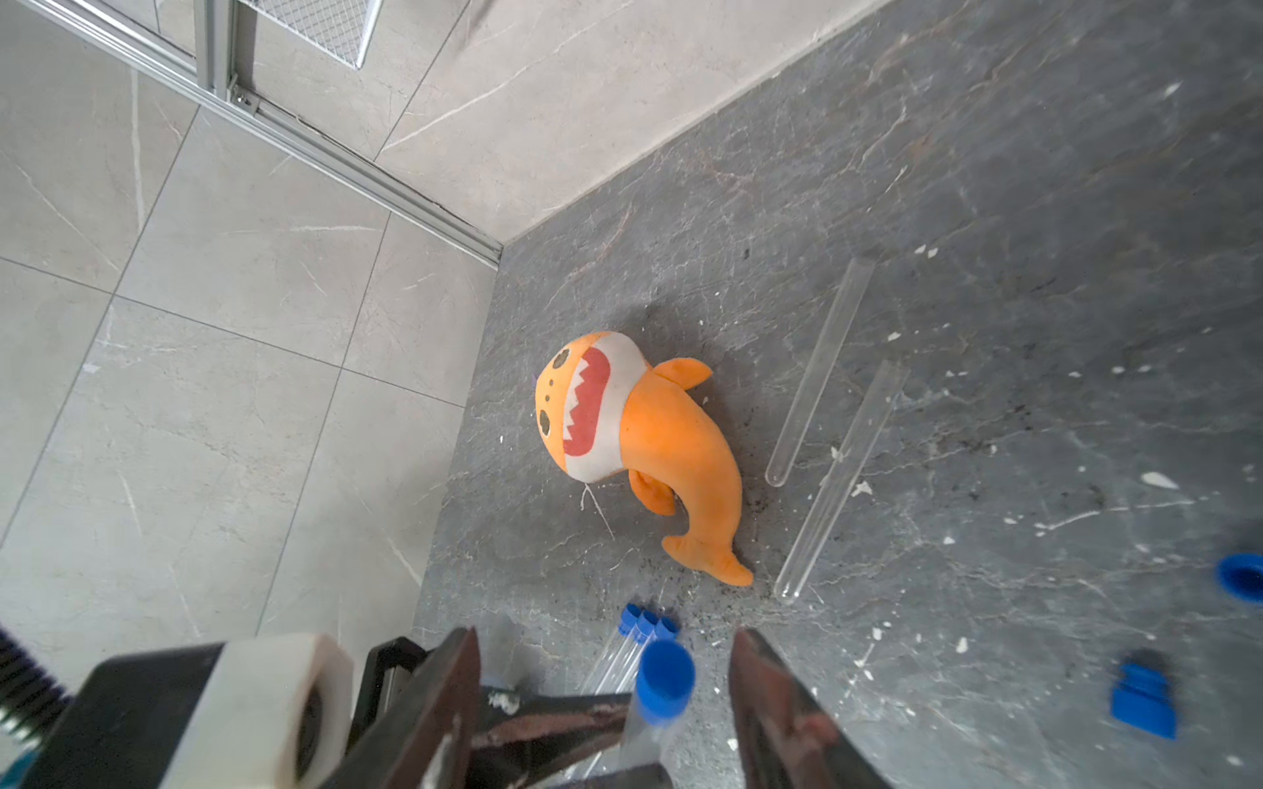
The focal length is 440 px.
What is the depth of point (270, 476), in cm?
60.5
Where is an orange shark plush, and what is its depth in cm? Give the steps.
Position in the image: (616, 412)
Opposite edges: (555, 355), (741, 502)
Span in pixels = √((741 − 555)² + (502 − 355)²) = 237 px
Actual span ≈ 18.5 cm
Depth = focal length × actual span ÷ span in pixels = 440 × 18.5 ÷ 237 = 34.3 cm
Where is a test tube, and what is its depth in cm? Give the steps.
Position in the image: (892, 373)
Opposite edges: (781, 598), (897, 363)
Span in pixels = √((897 − 781)² + (598 − 363)²) = 262 px
Actual span ≈ 15.1 cm
Depth = focal length × actual span ÷ span in pixels = 440 × 15.1 ÷ 262 = 25.4 cm
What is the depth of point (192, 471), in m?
0.554
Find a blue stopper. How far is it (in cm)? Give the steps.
Position in the image: (668, 675)
Opposite edges: (636, 677), (692, 690)
Span in pixels = √((692 − 636)² + (690 − 677)²) = 57 px
Actual span ≈ 1.5 cm
Depth = focal length × actual span ÷ span in pixels = 440 × 1.5 ÷ 57 = 11.6 cm
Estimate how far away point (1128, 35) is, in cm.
22.7
